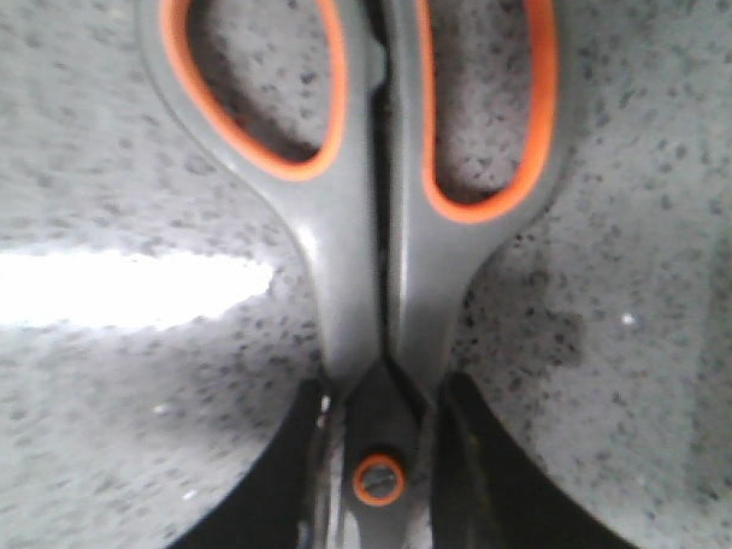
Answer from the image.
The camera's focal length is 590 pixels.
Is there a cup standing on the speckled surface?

No, there is no cup in view.

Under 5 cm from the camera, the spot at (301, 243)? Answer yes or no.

no

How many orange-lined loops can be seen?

Two loops

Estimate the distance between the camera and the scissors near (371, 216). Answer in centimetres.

10.8

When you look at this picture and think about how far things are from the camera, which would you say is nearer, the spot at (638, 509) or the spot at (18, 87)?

spot at (18, 87)

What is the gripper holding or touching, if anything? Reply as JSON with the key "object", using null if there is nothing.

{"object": "scissors"}

